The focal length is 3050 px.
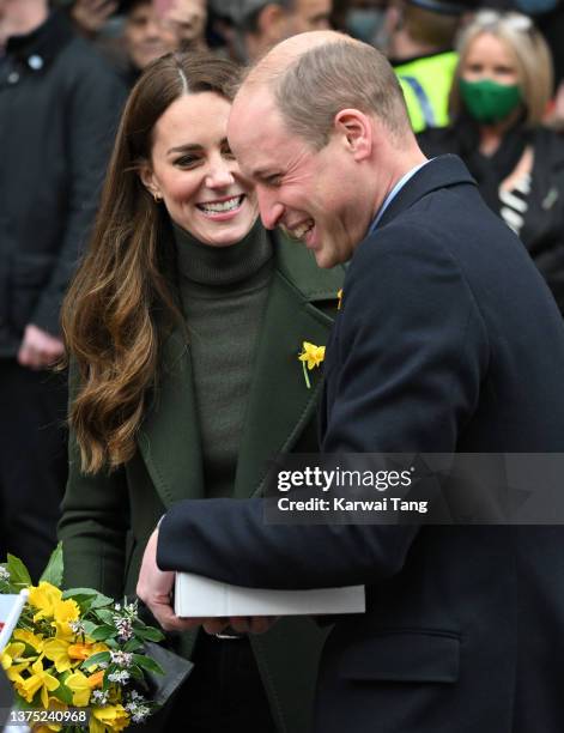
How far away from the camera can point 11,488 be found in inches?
456

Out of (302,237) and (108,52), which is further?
(108,52)

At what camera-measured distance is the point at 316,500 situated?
4789mm

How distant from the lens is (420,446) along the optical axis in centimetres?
455

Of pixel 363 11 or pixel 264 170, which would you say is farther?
pixel 363 11

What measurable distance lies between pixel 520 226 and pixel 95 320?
4413 millimetres

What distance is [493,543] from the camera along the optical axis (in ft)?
15.9

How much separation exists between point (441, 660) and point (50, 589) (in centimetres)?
108

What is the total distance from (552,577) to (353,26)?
10.2 metres

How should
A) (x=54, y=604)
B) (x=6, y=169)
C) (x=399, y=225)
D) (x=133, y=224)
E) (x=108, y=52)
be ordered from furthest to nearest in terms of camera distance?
(x=108, y=52)
(x=6, y=169)
(x=133, y=224)
(x=54, y=604)
(x=399, y=225)

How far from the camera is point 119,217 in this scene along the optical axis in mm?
6754

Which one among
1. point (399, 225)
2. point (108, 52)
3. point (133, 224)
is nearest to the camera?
point (399, 225)

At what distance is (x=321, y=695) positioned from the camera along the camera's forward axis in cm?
510

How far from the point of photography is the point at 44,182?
11.2 meters

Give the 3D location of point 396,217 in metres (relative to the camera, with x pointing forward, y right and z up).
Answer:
(4.81, 0.18, 0.24)

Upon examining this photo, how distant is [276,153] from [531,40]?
6678 mm

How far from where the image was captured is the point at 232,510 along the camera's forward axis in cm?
491

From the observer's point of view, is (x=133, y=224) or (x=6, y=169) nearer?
(x=133, y=224)

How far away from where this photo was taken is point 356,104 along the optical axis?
4.91m

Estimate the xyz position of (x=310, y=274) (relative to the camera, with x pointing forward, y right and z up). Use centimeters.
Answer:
(653, 6, 20)

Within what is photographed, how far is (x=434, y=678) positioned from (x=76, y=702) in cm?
81

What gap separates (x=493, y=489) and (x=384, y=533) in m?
0.27

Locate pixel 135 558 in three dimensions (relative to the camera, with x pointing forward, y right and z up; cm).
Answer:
(643, -31, -40)
